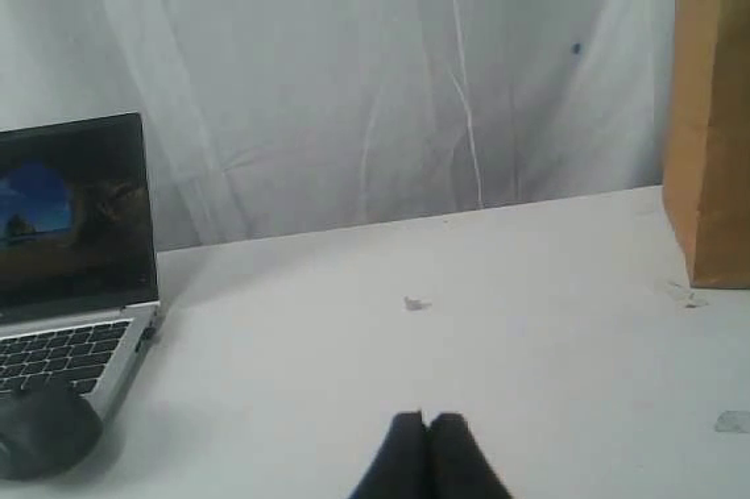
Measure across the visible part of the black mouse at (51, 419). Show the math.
Actual size ≈ 6.2 cm
Edges: (51, 385), (51, 474)
Size in pixels = 474 - 385 = 89 px
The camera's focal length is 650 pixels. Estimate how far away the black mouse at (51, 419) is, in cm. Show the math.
Depth = focal length * actual size / size in pixels = 650 * 6.2 / 89 = 45.3 cm
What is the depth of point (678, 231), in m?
0.615
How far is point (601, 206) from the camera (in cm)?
72.5
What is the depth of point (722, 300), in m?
0.541
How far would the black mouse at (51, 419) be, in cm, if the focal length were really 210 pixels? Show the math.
Depth = focal length * actual size / size in pixels = 210 * 6.2 / 89 = 14.6 cm
